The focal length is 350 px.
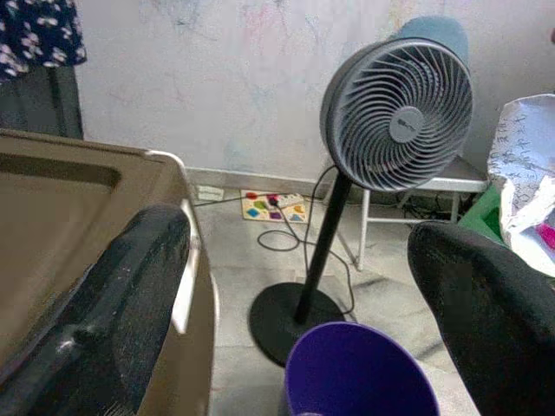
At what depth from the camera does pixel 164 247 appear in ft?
0.26

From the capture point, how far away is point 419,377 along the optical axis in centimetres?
65.5

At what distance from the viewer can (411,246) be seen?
0.10m

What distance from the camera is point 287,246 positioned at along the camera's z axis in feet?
4.28

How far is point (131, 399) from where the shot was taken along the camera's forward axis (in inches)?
2.73

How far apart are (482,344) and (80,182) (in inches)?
11.59

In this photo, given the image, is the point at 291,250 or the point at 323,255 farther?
the point at 291,250

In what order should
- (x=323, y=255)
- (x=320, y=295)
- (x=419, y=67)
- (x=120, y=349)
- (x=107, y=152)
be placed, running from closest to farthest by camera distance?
(x=120, y=349), (x=107, y=152), (x=419, y=67), (x=323, y=255), (x=320, y=295)

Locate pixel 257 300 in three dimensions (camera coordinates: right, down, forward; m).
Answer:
(-0.067, 0.273, 1.052)

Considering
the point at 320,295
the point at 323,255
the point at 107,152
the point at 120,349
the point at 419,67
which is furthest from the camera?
the point at 320,295

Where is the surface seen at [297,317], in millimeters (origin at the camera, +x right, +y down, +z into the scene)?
(52, 310, 1004)

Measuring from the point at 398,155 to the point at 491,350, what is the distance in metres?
0.60

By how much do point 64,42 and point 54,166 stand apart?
32.23 inches

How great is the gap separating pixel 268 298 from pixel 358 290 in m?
0.33

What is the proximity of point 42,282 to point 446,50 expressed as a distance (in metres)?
0.62

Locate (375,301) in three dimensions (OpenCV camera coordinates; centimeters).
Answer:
(32.0, 30.7, 117.0)

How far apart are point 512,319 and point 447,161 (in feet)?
2.12

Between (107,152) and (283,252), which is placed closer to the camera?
(107,152)

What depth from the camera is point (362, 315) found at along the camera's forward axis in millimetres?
1110

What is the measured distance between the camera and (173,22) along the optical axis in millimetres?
1179

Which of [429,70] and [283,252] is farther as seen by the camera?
[283,252]

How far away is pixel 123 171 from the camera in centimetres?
28.4

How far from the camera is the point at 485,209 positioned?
3.909 feet
